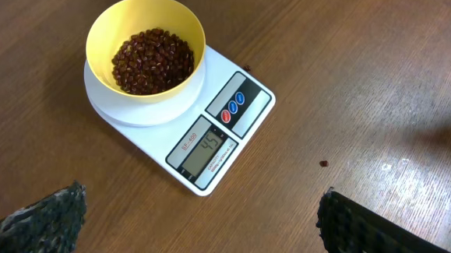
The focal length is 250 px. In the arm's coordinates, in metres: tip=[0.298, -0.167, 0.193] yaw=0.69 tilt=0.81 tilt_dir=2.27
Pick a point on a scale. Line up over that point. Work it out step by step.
Scale: pixel (192, 129)
Spot straight below the gripper: (207, 204)
Error right in the picture ≈ -0.016 m
Error up in the picture ≈ 0.081 m
Picture right, in the arm's axes = (cos(yaw), sin(yaw)) = (cos(0.69), sin(0.69)) = (0.771, 0.637)
Picture up, in the arm's axes = (-sin(yaw), cos(yaw)) = (-0.637, 0.771)
Move = error right × picture right + error up × picture up = -0.016 × (0.771, 0.637) + 0.081 × (-0.637, 0.771) = (-0.064, 0.052) m
Target = tip + move = (0.298, -0.167) + (-0.064, 0.052) = (0.234, -0.115) m
Length of the move = √((-0.064)² + 0.052²) = 0.082 m
Lined up before moving (within 0.02 m)? 0.082 ≥ 0.02, so no
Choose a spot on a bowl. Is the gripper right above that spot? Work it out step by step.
Bowl: pixel (149, 12)
Spot straight below the gripper: (207, 204)
Error right in the picture ≈ -0.067 m
Error up in the picture ≈ 0.205 m
Picture right, in the arm's axes = (cos(yaw), sin(yaw)) = (cos(0.69), sin(0.69)) = (0.771, 0.637)
Picture up, in the arm's axes = (-sin(yaw), cos(yaw)) = (-0.637, 0.771)
Move = error right × picture right + error up × picture up = -0.067 × (0.771, 0.637) + 0.205 × (-0.637, 0.771) = (-0.182, 0.115) m
Target = tip + move = (0.298, -0.167) + (-0.182, 0.115) = (0.116, -0.052) m
Length of the move = √((-0.182)² + 0.115²) = 0.215 m
Lined up (within 0.02 m)? 0.215 ≥ 0.02, so no
